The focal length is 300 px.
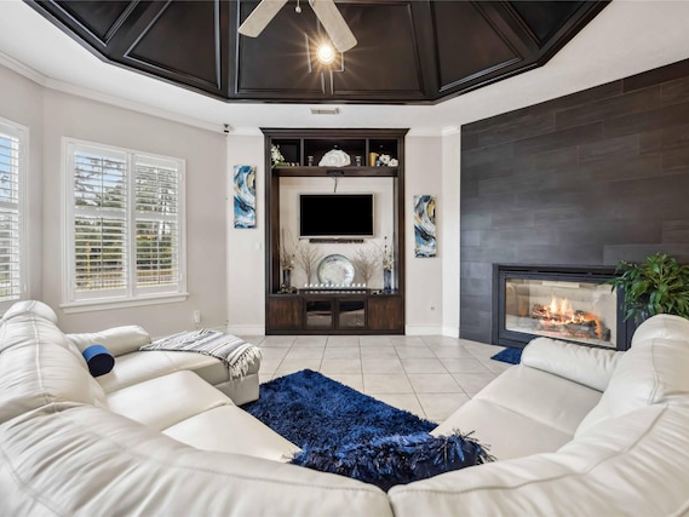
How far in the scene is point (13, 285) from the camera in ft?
8.94

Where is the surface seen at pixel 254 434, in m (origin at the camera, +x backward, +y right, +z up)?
(-1.28, -0.38, -0.75)

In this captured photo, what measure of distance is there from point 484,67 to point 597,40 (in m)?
0.81

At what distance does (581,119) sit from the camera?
302 centimetres

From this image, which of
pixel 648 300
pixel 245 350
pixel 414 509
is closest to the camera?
pixel 414 509

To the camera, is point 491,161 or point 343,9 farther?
point 491,161

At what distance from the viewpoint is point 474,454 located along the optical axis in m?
0.66

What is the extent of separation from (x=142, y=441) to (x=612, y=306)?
155 inches

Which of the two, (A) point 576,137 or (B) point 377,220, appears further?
(B) point 377,220

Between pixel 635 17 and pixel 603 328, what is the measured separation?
2.72 metres

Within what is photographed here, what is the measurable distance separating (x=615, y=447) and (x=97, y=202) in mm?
4294

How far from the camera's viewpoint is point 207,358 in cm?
205

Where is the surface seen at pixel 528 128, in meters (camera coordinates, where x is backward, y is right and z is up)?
(-3.34, 2.11, 1.48)

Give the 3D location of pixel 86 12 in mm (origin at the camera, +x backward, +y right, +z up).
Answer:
(-2257, -1890, 1809)

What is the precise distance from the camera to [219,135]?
13.5 feet

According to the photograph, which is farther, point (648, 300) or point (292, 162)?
point (292, 162)

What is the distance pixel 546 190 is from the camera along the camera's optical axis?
3247mm

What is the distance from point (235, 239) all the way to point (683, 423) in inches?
169

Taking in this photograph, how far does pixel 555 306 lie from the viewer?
11.0ft

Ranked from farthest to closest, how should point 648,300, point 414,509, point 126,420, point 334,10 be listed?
point 648,300 → point 334,10 → point 126,420 → point 414,509

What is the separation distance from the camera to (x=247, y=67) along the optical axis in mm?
2907

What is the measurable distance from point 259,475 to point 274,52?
3264 millimetres

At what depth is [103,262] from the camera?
3344 millimetres
